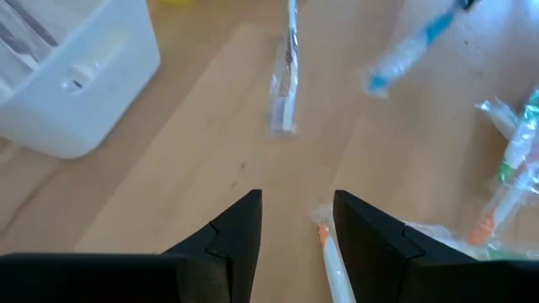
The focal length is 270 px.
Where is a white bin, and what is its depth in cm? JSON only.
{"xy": [62, 109], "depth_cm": 16.1}
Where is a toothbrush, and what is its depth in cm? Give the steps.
Location: (283, 92)
Edge pixels: (275, 65), (297, 67)
Apparent size = √((297 - 275)² + (67 - 65)²) = 22 px
True size ≈ 2.0 cm
Distance from the camera = focal length · true size / apparent size = 270 · 2.0 / 22 = 24.5 cm
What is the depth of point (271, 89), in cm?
23.9
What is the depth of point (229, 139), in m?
0.22
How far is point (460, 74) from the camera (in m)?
0.26
